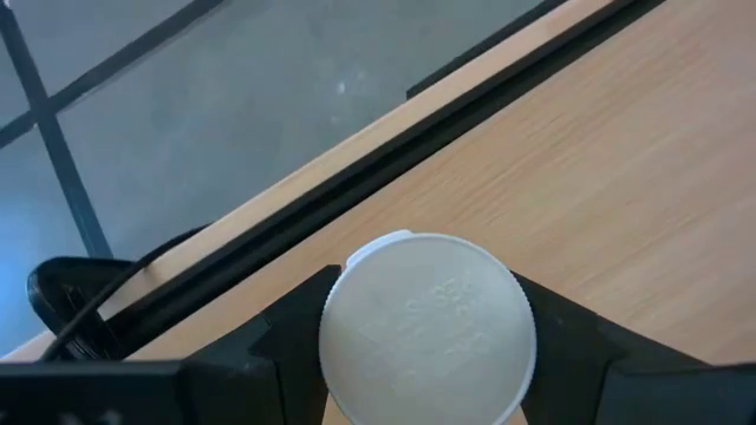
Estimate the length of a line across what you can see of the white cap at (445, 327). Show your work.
Actual size ~ 4.4 cm
Edge pixels: (320, 327), (534, 327)
Size in the image = 534 - 320 = 214 px
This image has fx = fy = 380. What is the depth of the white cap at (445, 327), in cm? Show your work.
Distance = focal length * actual size / size in the image = 380 * 4.4 / 214 = 7.8 cm
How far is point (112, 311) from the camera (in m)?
0.219
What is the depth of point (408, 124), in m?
0.212
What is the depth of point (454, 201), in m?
0.176
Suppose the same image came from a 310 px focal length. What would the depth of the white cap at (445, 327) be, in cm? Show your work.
Distance = focal length * actual size / size in the image = 310 * 4.4 / 214 = 6.4 cm
